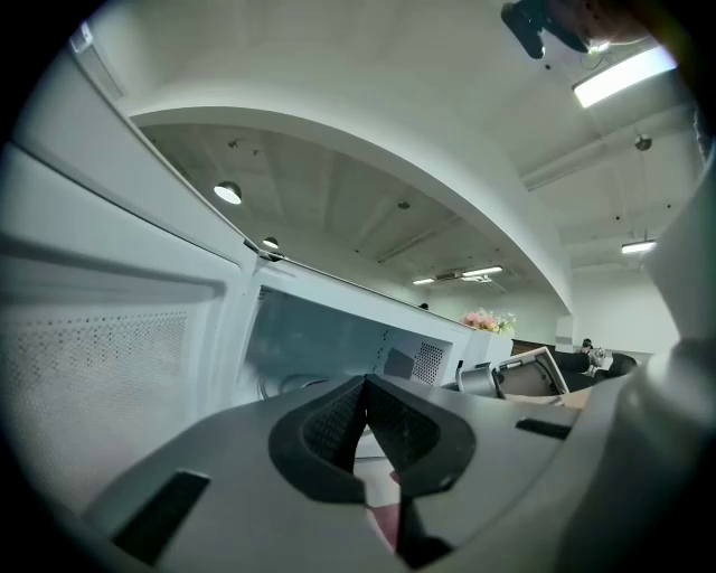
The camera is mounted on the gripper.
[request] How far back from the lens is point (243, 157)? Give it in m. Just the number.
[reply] 2.17
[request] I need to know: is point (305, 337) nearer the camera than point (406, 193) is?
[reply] Yes
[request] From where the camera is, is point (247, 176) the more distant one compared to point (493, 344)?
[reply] Yes
